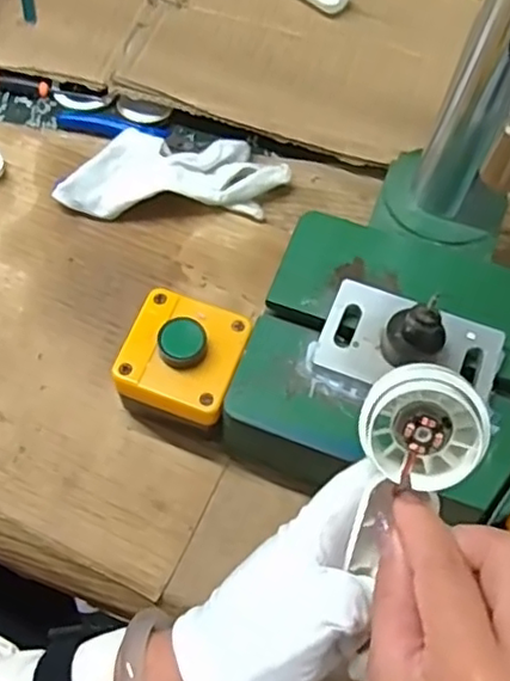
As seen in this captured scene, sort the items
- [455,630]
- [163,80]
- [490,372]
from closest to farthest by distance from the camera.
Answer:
[455,630] → [490,372] → [163,80]

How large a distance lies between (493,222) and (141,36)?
33.0cm

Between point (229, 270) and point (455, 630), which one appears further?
point (229, 270)

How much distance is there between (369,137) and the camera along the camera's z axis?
0.541 meters

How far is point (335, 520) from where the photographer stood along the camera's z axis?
0.289 metres

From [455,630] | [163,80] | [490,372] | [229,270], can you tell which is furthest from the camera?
[163,80]

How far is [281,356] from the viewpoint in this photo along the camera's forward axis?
0.404m

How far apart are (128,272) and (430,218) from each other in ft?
0.676

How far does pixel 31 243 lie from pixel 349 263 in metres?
0.229

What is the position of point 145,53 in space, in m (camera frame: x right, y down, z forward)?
(-0.095, -0.238, 0.577)

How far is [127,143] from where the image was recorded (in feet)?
1.632

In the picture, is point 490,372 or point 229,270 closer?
point 490,372

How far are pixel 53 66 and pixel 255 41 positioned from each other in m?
0.168

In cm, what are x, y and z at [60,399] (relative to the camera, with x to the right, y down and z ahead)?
(-13.1, 3.9, 44.4)

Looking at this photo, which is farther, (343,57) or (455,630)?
(343,57)

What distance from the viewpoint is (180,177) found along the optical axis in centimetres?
49.9

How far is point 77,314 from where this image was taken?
0.471 meters

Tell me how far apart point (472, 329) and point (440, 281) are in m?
0.043

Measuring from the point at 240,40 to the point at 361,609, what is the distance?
47.6cm

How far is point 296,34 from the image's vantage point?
0.592m

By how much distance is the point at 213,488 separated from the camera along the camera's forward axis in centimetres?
42.4

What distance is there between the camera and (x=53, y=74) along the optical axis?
1.838 ft

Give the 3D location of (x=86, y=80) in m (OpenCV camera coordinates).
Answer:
(-0.139, -0.209, 0.555)
